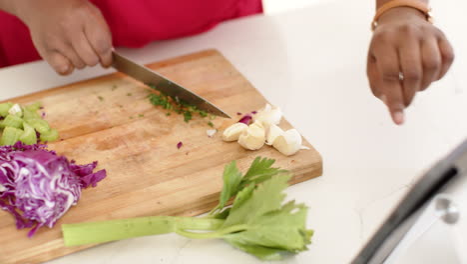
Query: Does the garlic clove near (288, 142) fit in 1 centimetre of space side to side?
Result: nope
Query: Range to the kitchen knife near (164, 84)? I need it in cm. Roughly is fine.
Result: The camera is 114 centimetres from the kitchen knife near (164, 84).
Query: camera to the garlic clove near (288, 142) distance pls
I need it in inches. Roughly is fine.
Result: Roughly 39 inches from the viewpoint.
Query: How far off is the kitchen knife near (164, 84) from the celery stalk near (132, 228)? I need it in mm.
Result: Straight line: 285 millimetres.
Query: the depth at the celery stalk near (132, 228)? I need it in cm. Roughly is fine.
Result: That's 91 centimetres.
